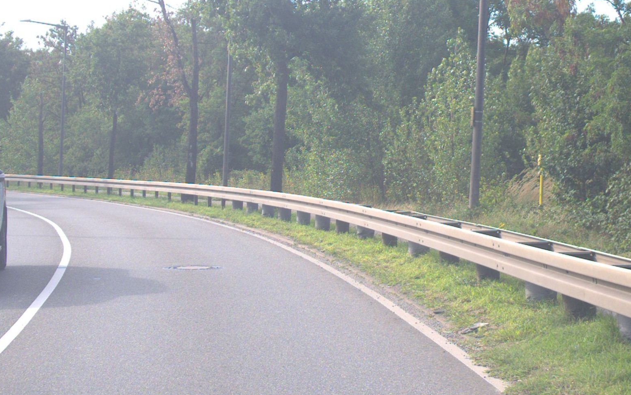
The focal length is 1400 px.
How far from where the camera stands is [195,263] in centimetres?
1985

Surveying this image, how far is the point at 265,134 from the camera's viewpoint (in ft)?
237

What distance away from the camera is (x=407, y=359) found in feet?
34.8

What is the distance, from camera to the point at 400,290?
1541cm

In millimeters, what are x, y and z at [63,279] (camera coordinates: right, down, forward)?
(-3210, 1037, 17845)

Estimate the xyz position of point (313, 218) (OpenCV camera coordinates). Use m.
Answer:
(-0.03, 0.41, 28.21)

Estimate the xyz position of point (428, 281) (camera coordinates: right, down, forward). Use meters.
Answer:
(1.25, 0.93, 15.53)

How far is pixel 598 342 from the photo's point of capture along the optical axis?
9.85 metres

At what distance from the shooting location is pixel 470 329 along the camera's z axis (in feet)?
38.4

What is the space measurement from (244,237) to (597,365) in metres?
17.5

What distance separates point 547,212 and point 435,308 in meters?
12.5

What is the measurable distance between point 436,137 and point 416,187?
8.91ft

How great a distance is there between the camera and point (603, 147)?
2388 centimetres

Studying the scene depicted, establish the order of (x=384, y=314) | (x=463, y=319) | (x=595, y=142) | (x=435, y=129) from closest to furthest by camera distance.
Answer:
(x=463, y=319) → (x=384, y=314) → (x=595, y=142) → (x=435, y=129)

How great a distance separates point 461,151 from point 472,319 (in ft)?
96.0

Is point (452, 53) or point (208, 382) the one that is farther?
point (452, 53)

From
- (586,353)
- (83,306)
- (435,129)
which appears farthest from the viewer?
(435,129)

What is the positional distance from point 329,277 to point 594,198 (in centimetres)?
789

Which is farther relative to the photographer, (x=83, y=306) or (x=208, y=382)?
(x=83, y=306)

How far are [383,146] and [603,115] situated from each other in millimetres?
23002

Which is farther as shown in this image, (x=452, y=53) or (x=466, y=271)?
(x=452, y=53)

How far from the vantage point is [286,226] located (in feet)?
90.7

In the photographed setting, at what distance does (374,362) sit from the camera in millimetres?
10467
